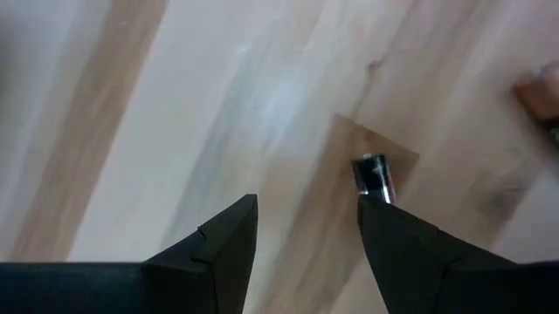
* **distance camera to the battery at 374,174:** 115mm
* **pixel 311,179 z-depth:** 125mm
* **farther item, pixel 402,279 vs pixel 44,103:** pixel 44,103
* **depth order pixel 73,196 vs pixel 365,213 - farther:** pixel 73,196
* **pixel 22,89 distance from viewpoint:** 142mm
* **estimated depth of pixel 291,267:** 131mm
